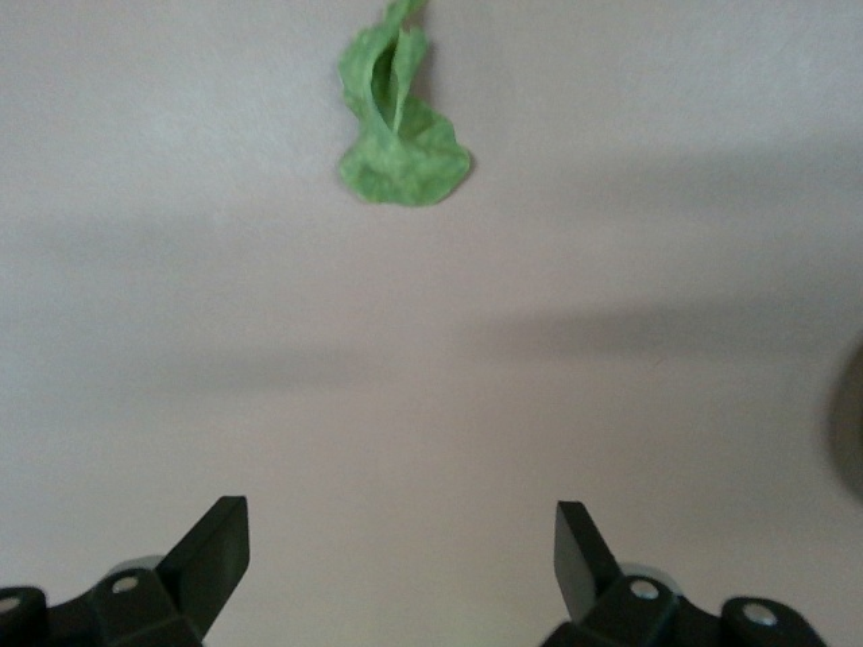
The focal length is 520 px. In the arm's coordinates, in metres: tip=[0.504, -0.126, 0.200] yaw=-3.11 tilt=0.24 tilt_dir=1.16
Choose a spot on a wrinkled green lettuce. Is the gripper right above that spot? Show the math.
Wrinkled green lettuce: at (406, 158)
Where the gripper would land: (452, 329)
Error right in the image ≈ -0.022 m
Error up in the image ≈ 0.112 m
Image right, in the arm's axes = (cos(yaw), sin(yaw)) = (cos(-3.11), sin(-3.11)) = (-1.000, -0.032)
Image up, in the arm's axes = (-sin(yaw), cos(yaw)) = (0.032, -1.000)
Move = error right × image right + error up × image up = -0.022 × (-1.000, -0.032) + 0.112 × (0.032, -1.000) = (0.026, -0.111) m
Target = tip + move = (0.504, -0.126) + (0.026, -0.111) = (0.530, -0.237) m
Distance to move = √(0.026² + (-0.111)²) = 0.114 m
Lined up (within 0.02 m)? 0.114 ≥ 0.02, so no
